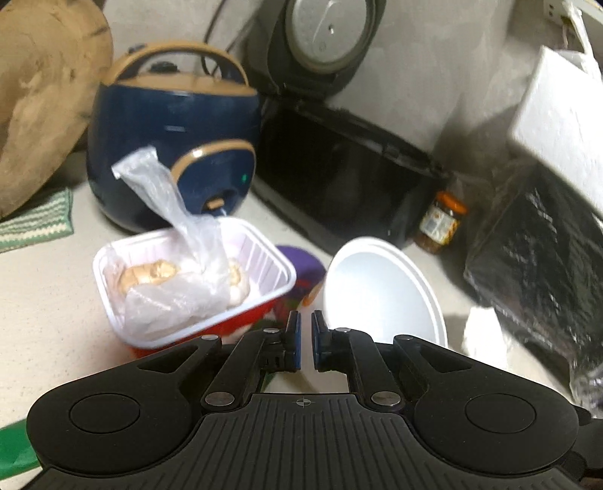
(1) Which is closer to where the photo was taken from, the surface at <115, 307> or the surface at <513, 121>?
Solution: Closer: the surface at <115, 307>
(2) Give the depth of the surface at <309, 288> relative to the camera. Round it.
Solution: Close to 29 cm.
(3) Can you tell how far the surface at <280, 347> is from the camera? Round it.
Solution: Roughly 10 cm.
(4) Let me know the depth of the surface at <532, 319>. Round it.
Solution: Depth: 34 cm.
